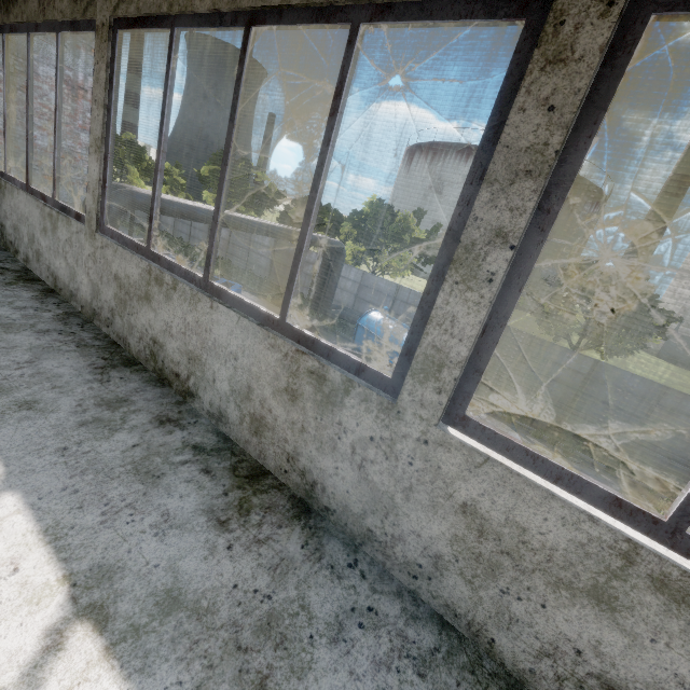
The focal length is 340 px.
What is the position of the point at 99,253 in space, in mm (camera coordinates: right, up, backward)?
(-2095, 778, -2947)

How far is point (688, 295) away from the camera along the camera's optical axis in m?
72.4

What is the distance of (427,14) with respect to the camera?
133 cm

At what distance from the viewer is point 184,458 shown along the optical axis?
1970 millimetres

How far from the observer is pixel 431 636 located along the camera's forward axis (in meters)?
1.46

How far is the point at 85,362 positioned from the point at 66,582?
174cm

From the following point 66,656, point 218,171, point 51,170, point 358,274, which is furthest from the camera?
point 218,171

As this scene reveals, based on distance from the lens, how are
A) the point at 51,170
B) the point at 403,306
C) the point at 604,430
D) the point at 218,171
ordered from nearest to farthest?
the point at 51,170 → the point at 604,430 → the point at 403,306 → the point at 218,171

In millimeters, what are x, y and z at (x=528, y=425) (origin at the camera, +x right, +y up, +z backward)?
(8933, -3903, -16766)

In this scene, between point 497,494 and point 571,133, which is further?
point 497,494

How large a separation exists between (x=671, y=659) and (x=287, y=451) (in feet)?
5.52

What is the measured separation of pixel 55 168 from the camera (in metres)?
3.30

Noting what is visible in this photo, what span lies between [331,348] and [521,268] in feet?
3.01

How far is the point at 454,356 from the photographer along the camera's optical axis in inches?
54.9

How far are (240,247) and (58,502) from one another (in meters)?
31.7

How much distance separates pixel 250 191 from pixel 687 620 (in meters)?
36.1

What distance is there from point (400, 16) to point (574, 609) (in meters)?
2.37

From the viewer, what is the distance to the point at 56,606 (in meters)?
1.18

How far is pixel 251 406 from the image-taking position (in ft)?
6.89

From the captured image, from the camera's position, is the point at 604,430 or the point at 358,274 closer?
the point at 604,430

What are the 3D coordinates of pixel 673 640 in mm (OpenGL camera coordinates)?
(1059, -955, -1113)

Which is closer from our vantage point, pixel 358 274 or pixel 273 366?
pixel 273 366

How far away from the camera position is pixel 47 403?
205 centimetres
